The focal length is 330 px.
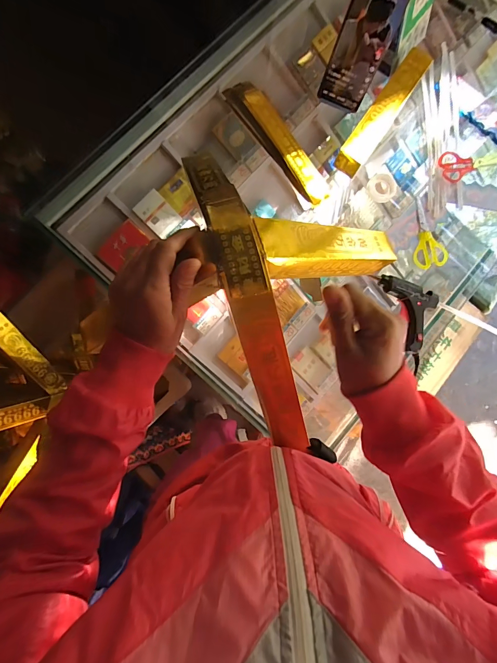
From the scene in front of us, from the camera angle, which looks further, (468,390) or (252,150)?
(468,390)

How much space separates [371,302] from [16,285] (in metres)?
0.73

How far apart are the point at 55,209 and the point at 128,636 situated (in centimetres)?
55.2

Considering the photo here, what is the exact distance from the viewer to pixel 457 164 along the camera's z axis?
0.57 metres

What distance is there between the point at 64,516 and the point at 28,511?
2.9 cm

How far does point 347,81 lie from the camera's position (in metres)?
0.53

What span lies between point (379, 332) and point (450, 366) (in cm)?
61.6

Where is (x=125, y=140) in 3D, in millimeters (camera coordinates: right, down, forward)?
(-203, -315, 543)

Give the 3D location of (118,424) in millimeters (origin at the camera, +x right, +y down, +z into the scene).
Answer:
(-117, 84, 295)

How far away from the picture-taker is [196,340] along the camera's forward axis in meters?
0.63

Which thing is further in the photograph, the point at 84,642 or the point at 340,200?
the point at 340,200

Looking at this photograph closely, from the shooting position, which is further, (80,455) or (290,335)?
(290,335)

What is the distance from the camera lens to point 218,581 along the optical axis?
0.639 ft

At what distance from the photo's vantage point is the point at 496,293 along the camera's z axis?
0.78 metres

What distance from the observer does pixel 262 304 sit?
0.30 m

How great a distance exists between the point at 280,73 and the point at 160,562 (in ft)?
2.44

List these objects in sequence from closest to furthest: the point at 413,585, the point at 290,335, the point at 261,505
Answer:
the point at 413,585 < the point at 261,505 < the point at 290,335

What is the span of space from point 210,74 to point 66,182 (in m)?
0.31

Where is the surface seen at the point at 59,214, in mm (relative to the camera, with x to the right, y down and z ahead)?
(-302, -186, 524)

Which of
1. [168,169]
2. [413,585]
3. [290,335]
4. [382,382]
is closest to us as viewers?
[413,585]

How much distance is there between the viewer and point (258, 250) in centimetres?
28.8

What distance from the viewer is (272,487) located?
0.27 meters

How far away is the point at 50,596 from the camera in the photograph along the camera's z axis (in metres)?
0.25
